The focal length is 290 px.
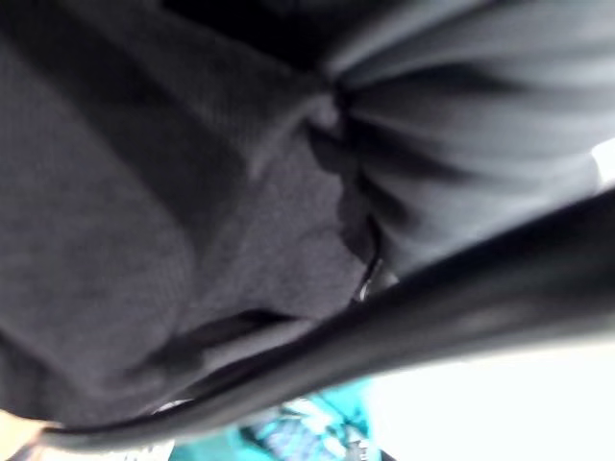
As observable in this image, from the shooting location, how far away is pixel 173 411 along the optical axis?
0.255 ft

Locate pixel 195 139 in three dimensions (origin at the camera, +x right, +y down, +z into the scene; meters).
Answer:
(-0.026, -0.022, 0.063)

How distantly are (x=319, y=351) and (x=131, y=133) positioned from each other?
0.191ft

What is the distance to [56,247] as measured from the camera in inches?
2.52

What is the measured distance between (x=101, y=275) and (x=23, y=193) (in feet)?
0.073

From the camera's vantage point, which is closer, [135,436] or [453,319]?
[453,319]

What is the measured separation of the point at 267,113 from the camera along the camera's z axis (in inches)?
2.43

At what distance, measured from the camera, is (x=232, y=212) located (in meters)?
0.068

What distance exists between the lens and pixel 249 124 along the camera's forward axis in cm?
6.2

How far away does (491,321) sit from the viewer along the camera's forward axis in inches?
1.58

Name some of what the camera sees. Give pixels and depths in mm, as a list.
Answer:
- black cloth [145, 211]: 65 mm

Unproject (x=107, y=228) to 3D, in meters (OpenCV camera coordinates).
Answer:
(-0.046, -0.003, 0.065)

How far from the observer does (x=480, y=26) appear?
0.050 meters

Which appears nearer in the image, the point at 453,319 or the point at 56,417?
the point at 453,319

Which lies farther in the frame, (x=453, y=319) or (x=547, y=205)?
(x=547, y=205)

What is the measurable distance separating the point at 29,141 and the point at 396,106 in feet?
0.250

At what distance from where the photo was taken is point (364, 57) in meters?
0.061

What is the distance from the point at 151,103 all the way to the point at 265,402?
68 mm
